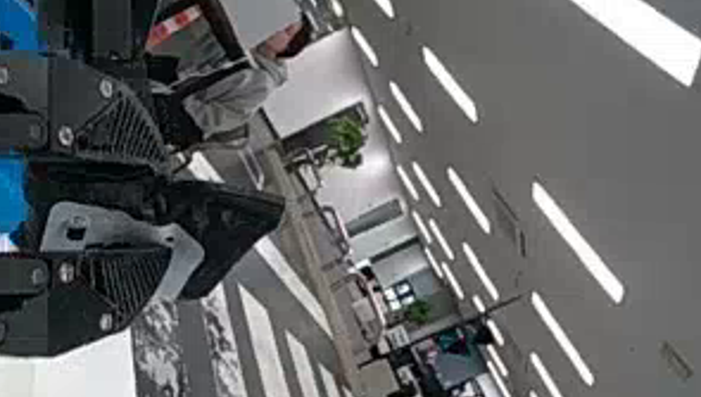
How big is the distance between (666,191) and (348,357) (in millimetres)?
4708

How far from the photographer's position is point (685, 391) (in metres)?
3.915

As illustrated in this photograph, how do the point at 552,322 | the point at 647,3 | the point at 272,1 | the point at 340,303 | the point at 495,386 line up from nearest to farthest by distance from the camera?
the point at 272,1 → the point at 647,3 → the point at 552,322 → the point at 340,303 → the point at 495,386

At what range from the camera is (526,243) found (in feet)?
19.492

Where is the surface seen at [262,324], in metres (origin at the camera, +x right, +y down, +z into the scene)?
(-0.697, 0.994, 4.040)

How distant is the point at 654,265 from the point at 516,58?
181.4cm

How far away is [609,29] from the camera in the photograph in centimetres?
288.5

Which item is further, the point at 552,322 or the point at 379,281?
the point at 379,281

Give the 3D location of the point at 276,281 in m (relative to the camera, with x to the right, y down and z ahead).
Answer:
(-0.764, 0.858, 5.290)

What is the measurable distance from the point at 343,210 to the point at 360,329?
1.938m

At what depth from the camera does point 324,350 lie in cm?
603.9

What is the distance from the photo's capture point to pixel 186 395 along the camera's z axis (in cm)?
233.5

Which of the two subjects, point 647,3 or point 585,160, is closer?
point 647,3

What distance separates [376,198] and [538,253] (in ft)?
10.762

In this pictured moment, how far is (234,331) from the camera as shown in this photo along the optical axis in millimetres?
3356

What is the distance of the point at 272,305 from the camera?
4.615 metres

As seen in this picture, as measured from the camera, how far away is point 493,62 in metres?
4.565

